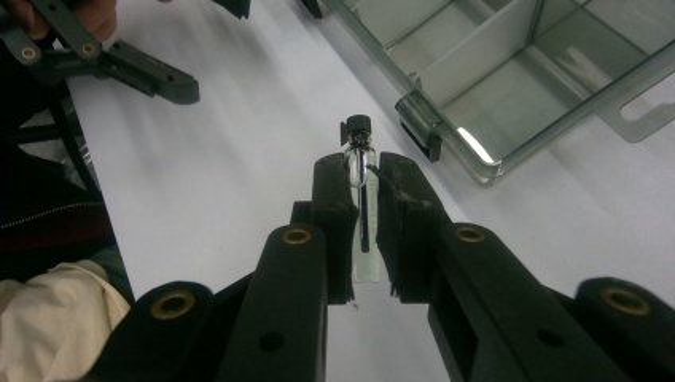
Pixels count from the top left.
- point (470, 280) distance from lens: 6.1 centimetres.
- point (626, 194) distance from lens: 14.4 centimetres.
- point (540, 80) distance from lens: 16.4 centimetres.
- point (255, 236) distance from lens: 19.6 centimetres.
